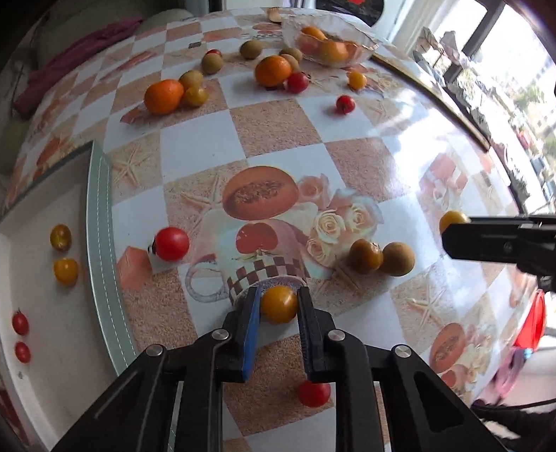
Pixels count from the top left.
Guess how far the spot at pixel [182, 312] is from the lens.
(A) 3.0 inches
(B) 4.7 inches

B

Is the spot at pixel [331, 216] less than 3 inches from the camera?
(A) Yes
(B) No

B

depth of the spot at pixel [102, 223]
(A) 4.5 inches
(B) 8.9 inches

A

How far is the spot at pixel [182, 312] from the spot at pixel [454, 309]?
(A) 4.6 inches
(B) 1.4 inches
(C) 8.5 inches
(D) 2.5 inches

C

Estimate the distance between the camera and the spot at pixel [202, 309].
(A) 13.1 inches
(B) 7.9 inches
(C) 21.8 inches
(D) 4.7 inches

D

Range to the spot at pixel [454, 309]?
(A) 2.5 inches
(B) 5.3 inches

B

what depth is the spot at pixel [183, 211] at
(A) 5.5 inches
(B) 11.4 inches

A

